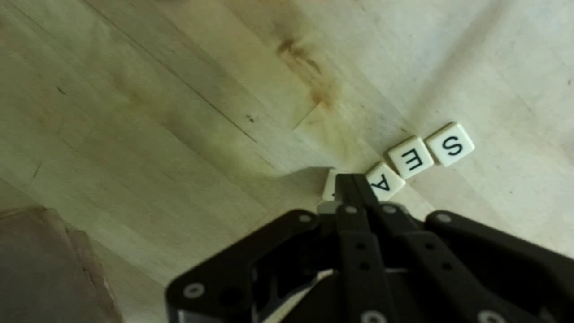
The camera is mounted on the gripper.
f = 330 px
**Question:** Between the surface at 487,71 and the tile @ 384,182, what's the distance in inches? A rough figure will do.
**Answer:** ~3 inches

**Question:** Could you estimate how much farther the surface at 61,282 is from the camera than the surface at 75,163 in inches? A rough figure will do.
**Answer:** ~1 inch

**Question:** Let me check the distance from the surface at 75,163 to the surface at 354,85. In inches, please. A rough figure will do.
**Answer:** ~6 inches

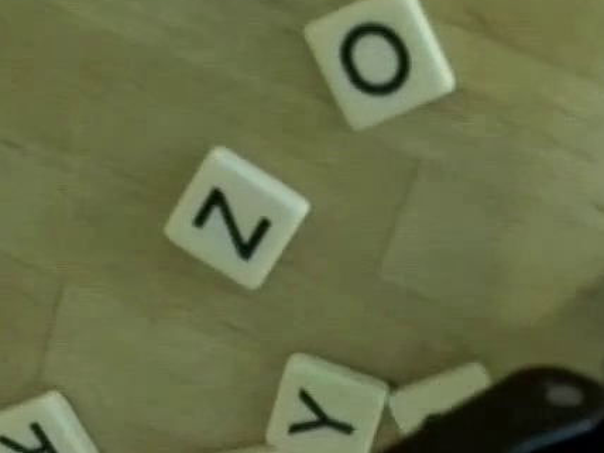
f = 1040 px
**Question:** Between the surface at 194,184 and the surface at 27,340, what's the distance in inches? A rough figure will do.
**Answer:** ~2 inches

**Question:** Let me check the distance from the surface at 445,292 to the surface at 429,16. In inches, please. A rough figure will do.
**Answer:** ~2 inches

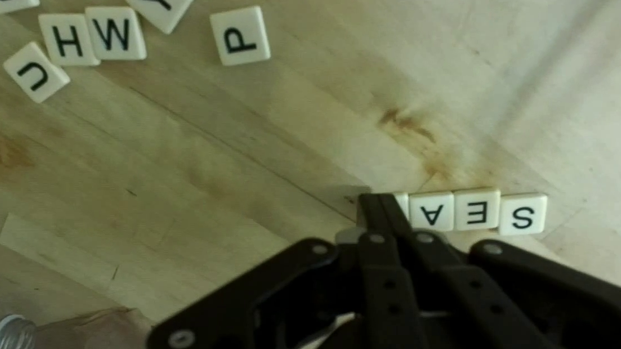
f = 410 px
**Question:** Between the surface at 468,266 and the surface at 601,66, what's the distance in inches? A rough figure will do.
**Answer:** ~4 inches

**Question:** Let me check the distance from the surface at 259,0 to the surface at 435,183. In inches, please. A rough figure will do.
**Answer:** ~4 inches

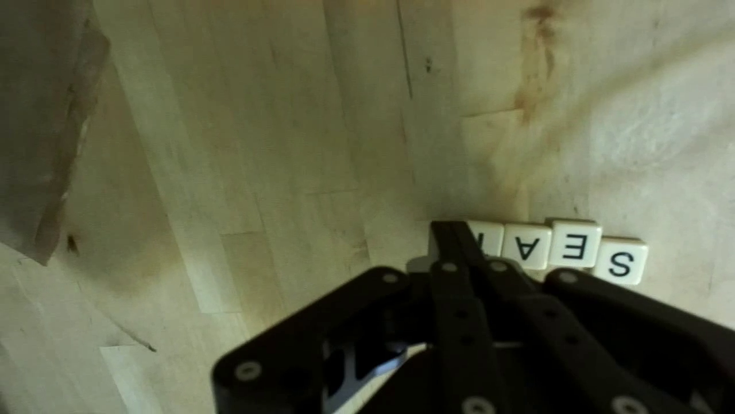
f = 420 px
**Question:** Between the surface at 445,280 and the tile @ 527,247, what's the distance in inches? A rough figure will do.
**Answer:** ~3 inches

**Question:** Let me check the distance from the surface at 209,264 to the surface at 146,116. In inches, please. A rough figure will do.
**Answer:** ~3 inches

